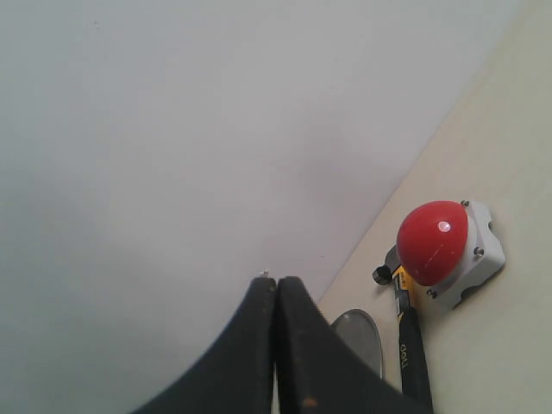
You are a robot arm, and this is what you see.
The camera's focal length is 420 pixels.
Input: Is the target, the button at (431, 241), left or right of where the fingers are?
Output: right
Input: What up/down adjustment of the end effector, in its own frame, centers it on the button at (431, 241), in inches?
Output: 4.6 in down
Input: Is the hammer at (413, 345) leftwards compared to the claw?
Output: no
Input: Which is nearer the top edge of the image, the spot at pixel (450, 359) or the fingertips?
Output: the fingertips
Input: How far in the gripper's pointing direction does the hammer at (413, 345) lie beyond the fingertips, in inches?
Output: 10.1 in
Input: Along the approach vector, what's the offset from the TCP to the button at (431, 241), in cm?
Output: 26.6 cm
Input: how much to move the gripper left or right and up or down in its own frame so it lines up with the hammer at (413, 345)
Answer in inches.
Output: 5.8 in to the right, 9.1 in down
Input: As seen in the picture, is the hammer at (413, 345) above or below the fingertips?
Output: below
